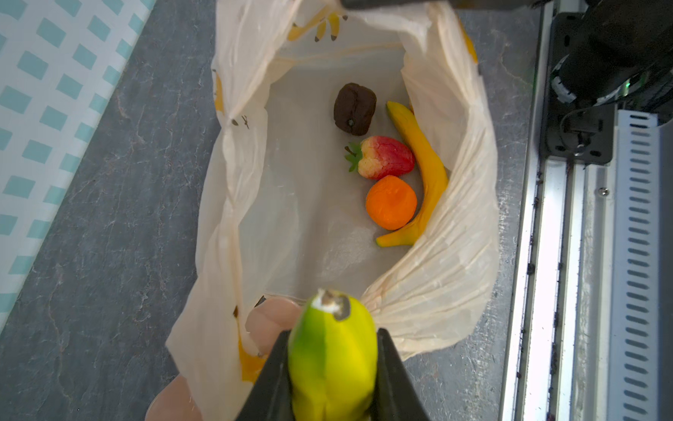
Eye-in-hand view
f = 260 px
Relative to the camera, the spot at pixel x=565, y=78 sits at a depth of 12.0 inches.
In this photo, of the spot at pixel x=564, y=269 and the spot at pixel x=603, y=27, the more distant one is the spot at pixel x=564, y=269.
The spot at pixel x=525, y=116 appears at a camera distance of 12.9 inches.
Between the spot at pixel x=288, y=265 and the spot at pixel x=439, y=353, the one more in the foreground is the spot at pixel x=439, y=353.
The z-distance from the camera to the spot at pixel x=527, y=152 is 12.6 inches.
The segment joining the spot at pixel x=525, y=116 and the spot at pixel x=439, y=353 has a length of 11.6 inches.
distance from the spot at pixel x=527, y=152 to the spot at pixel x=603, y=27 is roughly 4.9 inches
